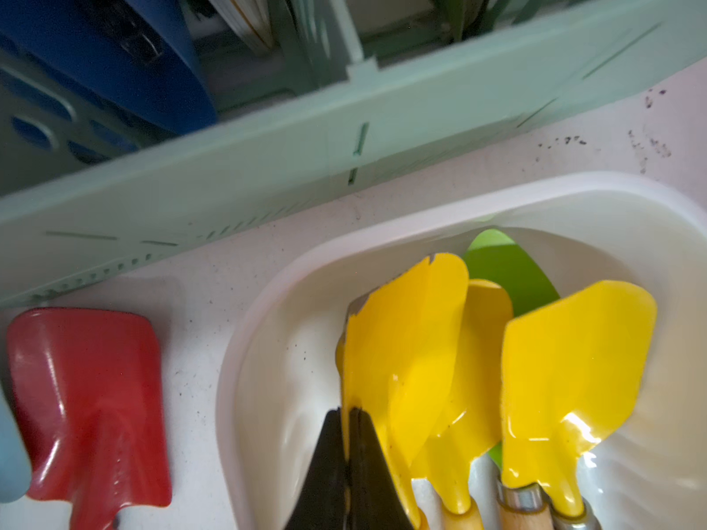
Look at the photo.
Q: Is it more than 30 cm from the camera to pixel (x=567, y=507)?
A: no
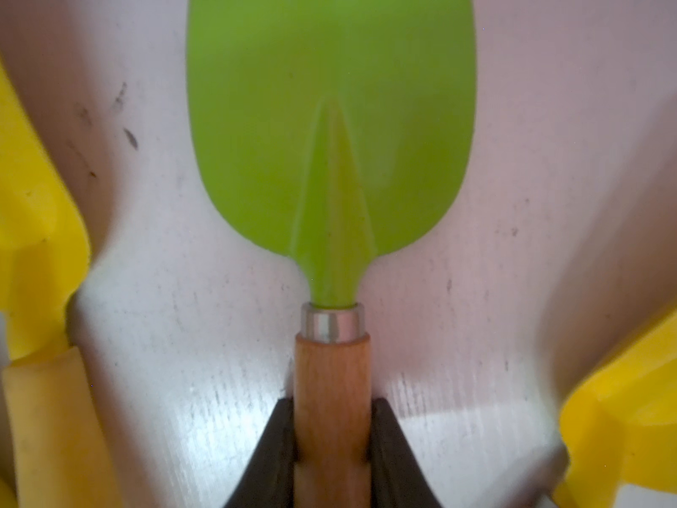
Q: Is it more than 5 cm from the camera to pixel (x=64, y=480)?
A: yes
